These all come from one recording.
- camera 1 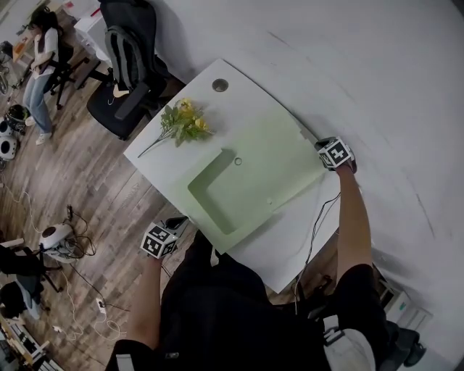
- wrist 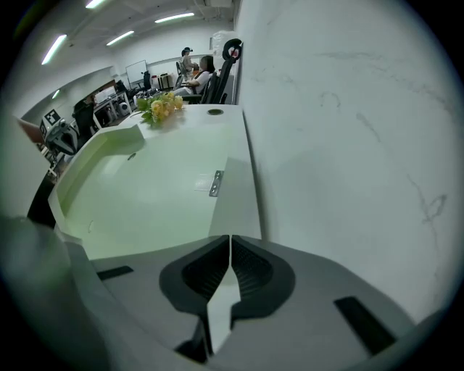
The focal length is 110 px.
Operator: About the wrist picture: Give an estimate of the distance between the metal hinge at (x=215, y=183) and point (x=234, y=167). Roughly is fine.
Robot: 55 millimeters.
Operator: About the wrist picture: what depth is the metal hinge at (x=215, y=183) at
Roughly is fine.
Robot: 206 millimeters.
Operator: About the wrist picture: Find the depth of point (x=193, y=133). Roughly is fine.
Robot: 303 millimeters.
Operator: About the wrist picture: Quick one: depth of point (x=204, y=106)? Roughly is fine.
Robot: 436 millimeters.
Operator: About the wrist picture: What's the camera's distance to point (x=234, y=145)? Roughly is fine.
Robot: 280 millimeters.
